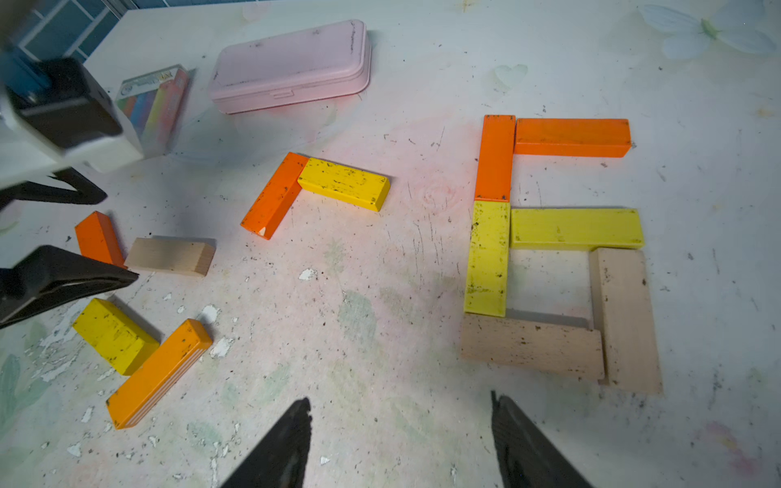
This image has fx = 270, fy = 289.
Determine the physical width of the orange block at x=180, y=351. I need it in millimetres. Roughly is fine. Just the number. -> 31
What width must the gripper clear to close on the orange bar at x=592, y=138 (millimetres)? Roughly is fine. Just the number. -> 31
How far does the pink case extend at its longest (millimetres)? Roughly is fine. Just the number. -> 200
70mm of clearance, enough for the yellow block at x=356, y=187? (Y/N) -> Y.
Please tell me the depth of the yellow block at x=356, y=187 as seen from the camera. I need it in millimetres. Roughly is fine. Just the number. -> 261
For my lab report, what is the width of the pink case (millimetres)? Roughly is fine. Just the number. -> 87
